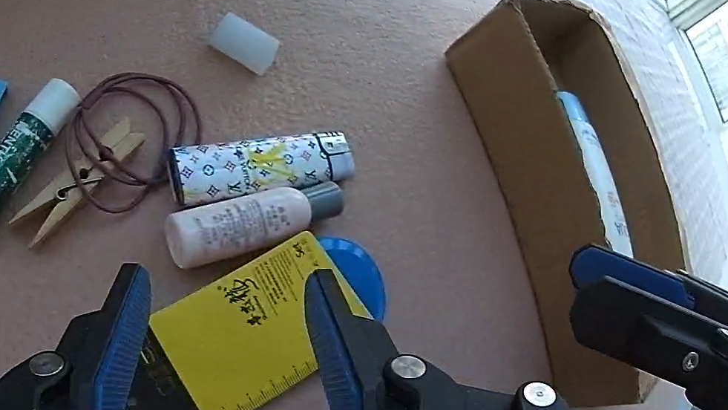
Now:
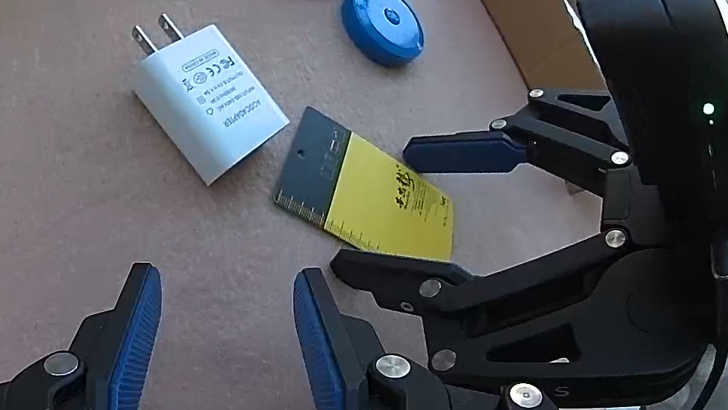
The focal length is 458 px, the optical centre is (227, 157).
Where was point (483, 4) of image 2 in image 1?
[497, 176]
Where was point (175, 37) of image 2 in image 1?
hidden
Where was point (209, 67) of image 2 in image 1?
out of view
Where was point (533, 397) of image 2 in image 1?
on the gripper
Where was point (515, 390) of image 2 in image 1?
on the gripper
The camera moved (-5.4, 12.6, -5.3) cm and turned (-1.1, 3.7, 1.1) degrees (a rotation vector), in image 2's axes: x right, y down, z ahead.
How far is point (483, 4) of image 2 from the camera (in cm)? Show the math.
In image 1: (497, 176)
Lens distortion: too large to triangulate
Estimated depth ≈ 31.0 cm
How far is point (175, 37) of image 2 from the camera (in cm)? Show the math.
In image 1: hidden, so can't triangulate
Estimated depth ≈ 18.1 cm
